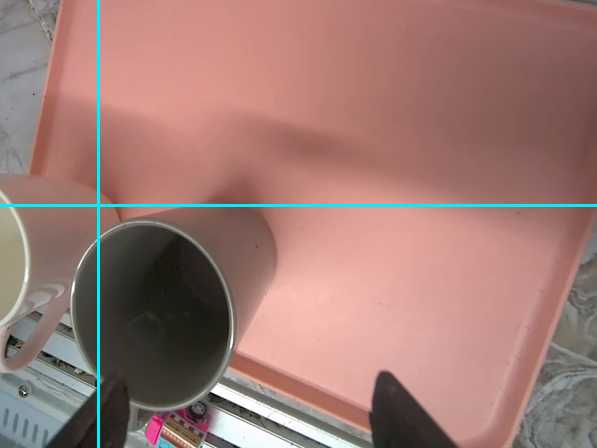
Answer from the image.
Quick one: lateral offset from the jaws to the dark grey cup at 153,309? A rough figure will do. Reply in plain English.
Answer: About 6 cm to the left.
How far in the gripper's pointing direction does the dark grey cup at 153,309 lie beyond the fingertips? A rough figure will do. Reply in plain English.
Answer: 10 cm along the approach axis.
